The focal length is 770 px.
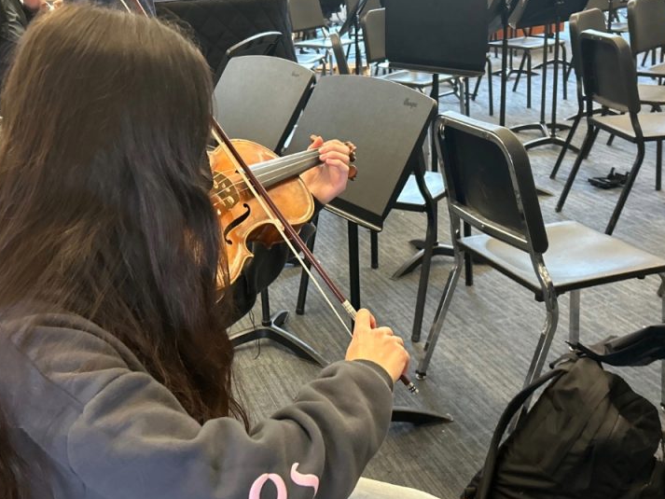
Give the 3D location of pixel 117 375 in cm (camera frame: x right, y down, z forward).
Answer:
(-18, 11, 63)

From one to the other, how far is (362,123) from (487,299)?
0.91 m

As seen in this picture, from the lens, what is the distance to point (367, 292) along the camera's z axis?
2.76 m

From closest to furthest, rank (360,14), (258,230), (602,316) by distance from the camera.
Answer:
1. (258,230)
2. (602,316)
3. (360,14)

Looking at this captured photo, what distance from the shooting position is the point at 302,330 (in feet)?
8.30

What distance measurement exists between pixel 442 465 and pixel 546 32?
12.1 feet

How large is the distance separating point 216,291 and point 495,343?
5.43 feet

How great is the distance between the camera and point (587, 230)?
2.08m

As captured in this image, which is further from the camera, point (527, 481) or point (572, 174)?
point (572, 174)

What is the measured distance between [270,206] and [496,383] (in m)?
1.18

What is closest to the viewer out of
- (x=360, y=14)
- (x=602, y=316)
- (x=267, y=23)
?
(x=602, y=316)

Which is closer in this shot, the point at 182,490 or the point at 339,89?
the point at 182,490

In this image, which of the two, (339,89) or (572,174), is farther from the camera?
(572,174)

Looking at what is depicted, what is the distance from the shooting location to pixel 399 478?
72.0 inches

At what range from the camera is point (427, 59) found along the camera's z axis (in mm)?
3632

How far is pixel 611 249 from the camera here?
77.1 inches

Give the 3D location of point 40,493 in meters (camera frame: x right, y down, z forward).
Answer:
(-0.28, 0.23, 0.73)

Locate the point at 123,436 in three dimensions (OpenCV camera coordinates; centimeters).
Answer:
(-17, 15, 62)

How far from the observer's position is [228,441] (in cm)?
67

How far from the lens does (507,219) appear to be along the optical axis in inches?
72.1

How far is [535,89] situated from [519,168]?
14.9ft

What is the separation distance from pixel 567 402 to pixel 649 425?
15 centimetres

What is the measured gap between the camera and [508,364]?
228cm
